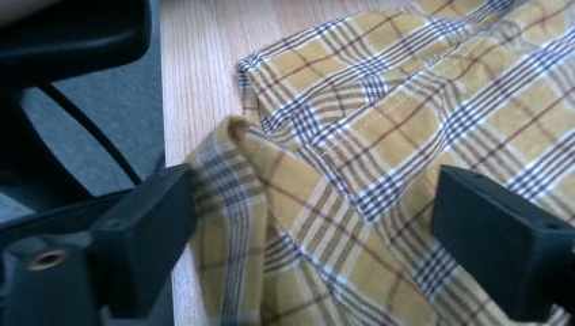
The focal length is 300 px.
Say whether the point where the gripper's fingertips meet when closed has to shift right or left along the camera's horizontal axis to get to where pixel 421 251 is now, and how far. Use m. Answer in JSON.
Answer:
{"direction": "right", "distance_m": 0.036}

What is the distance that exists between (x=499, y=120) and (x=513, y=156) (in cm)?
1.8

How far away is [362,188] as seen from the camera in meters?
0.12

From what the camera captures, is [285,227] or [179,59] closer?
[285,227]

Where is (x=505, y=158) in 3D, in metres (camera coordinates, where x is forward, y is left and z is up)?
(0.118, -0.088, 0.002)

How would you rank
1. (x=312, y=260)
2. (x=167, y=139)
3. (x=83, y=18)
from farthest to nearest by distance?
(x=83, y=18)
(x=167, y=139)
(x=312, y=260)

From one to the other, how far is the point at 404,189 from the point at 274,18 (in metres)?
0.11

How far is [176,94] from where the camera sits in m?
0.14

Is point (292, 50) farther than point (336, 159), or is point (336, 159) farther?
point (292, 50)

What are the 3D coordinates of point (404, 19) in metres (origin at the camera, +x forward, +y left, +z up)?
(0.150, -0.060, 0.073)

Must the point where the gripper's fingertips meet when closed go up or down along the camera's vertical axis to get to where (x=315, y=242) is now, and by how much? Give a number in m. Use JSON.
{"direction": "down", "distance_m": 0.022}

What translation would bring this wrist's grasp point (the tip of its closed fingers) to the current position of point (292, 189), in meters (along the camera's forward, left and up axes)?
(-0.001, 0.007, -0.004)

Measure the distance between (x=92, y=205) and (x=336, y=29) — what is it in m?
0.28

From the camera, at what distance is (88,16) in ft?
0.52

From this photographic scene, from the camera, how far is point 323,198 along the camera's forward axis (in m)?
0.11

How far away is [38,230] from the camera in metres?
0.28

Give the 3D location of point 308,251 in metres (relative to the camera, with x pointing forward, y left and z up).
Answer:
(0.104, -0.008, -0.031)

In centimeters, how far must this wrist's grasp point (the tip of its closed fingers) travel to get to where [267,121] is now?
3.3

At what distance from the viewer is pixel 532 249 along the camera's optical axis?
2.39 inches

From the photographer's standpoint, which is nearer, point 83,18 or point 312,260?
point 312,260

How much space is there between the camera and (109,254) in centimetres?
6.0

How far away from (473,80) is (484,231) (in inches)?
3.48

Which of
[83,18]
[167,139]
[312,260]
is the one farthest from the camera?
[83,18]

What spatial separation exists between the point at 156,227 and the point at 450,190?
0.08 metres

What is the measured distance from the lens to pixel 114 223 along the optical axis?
6.2 centimetres

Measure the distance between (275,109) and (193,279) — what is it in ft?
0.24

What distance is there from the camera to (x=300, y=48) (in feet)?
0.46
